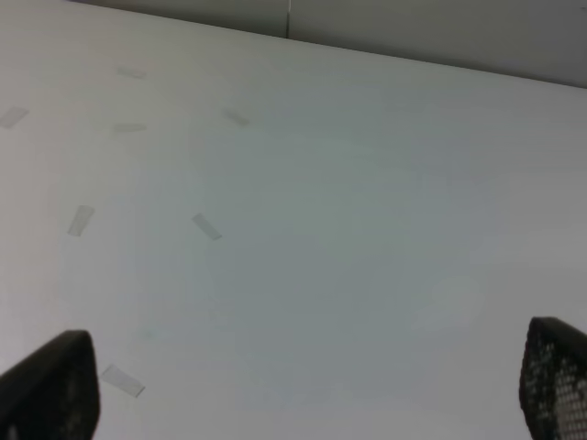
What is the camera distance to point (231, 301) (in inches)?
15.73

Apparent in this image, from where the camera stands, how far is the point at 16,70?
1.793 feet

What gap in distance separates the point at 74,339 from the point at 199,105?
17.97 inches

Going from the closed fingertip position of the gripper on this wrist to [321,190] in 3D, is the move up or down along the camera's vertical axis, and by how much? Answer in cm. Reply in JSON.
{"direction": "up", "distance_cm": 6.0}

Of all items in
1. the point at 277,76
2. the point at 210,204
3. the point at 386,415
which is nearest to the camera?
the point at 386,415

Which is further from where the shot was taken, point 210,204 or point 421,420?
point 210,204

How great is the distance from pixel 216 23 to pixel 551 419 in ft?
2.042

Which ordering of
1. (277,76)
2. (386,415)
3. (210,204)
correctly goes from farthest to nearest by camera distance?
(277,76) → (210,204) → (386,415)

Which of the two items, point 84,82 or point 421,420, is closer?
point 421,420

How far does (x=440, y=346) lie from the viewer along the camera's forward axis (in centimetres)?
39.4

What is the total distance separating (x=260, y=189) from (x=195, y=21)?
0.289 m

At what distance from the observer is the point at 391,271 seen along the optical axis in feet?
1.421

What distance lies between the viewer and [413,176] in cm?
50.9

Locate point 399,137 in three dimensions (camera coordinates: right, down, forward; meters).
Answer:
(0.106, -0.084, 0.544)

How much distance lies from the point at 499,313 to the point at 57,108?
0.422 meters

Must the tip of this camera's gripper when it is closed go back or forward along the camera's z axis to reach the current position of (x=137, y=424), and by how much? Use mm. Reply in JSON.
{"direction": "forward", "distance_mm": 215}

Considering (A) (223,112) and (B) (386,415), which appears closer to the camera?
(B) (386,415)

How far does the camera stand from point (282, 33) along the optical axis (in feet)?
2.135

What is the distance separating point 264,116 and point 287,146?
0.151 ft

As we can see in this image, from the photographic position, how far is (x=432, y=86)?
0.608 metres

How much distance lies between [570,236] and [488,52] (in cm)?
25.8

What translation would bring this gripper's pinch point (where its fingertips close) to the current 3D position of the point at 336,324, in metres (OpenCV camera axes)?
(0.027, 0.042, 0.276)

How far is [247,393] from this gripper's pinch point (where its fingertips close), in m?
0.251

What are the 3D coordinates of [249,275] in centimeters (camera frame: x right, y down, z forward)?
(-3.1, 3.9, 41.5)

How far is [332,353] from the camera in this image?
1.250 feet

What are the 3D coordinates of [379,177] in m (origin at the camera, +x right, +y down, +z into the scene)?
(0.080, -0.042, 0.504)

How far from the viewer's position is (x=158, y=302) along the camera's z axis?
1.290ft
